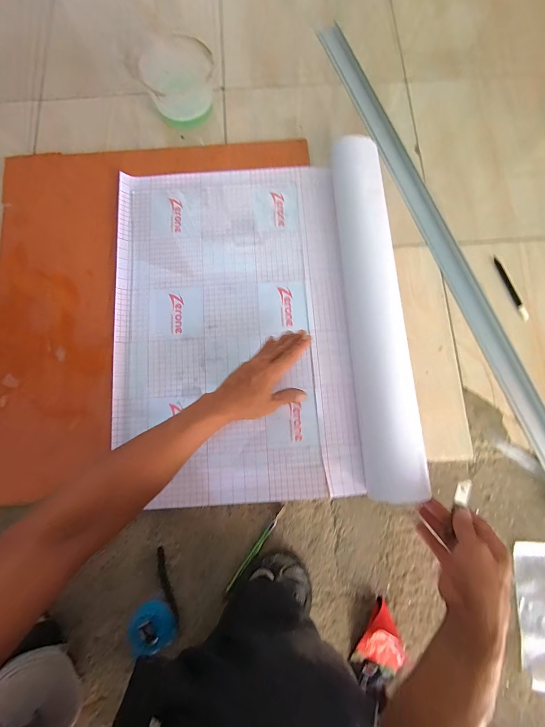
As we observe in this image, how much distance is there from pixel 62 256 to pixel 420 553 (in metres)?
0.812

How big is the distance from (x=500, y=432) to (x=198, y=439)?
19.69 inches

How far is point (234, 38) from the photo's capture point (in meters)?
0.679

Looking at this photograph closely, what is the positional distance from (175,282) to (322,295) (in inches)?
10.69

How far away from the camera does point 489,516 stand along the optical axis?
0.496 m

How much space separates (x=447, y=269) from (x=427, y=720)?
617mm

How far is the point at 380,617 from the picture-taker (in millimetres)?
454

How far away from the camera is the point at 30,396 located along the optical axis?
1.680ft

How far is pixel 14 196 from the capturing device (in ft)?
1.880

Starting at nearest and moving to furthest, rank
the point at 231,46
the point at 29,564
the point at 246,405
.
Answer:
the point at 29,564 < the point at 246,405 < the point at 231,46

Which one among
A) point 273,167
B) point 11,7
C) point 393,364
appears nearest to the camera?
point 393,364

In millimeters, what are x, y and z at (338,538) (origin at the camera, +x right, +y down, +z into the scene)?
(110, 291, 496)

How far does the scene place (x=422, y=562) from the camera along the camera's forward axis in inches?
19.31

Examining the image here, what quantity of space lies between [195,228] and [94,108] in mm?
337

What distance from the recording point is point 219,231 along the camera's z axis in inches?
22.36

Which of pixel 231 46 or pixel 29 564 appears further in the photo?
pixel 231 46

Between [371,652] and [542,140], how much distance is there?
99.6 cm

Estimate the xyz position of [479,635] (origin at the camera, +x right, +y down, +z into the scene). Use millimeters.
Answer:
(215, 283, 310)

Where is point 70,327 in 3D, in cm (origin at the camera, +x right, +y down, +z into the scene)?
(-36.1, -6.4, 53.3)

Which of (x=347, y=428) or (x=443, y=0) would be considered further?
(x=443, y=0)

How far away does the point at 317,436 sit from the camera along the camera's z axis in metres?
0.499

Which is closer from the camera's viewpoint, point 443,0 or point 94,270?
point 94,270

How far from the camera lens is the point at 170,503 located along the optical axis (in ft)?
1.580
